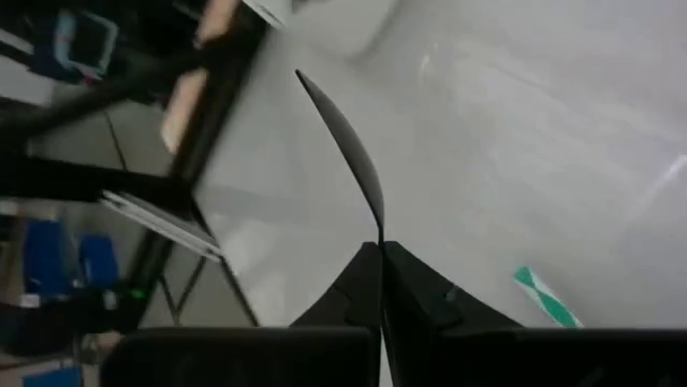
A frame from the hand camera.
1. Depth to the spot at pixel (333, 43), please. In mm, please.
Roughly 319 millimetres.
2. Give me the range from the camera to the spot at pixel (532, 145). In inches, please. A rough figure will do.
I'd say 8 inches.
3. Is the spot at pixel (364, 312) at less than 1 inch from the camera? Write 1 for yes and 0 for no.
0
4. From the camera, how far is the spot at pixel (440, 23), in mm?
Roughly 253 millimetres from the viewpoint.
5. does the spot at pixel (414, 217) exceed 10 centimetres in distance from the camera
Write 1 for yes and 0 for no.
1
